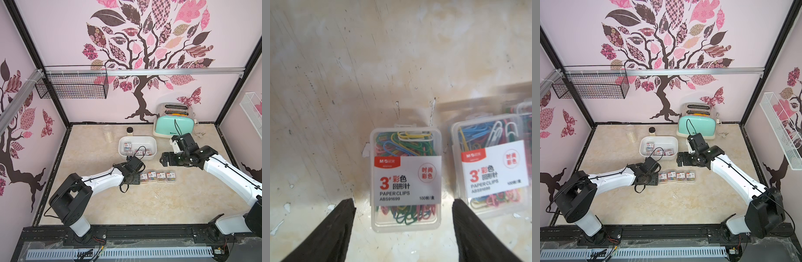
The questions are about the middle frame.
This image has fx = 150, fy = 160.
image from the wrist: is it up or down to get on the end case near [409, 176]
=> Up
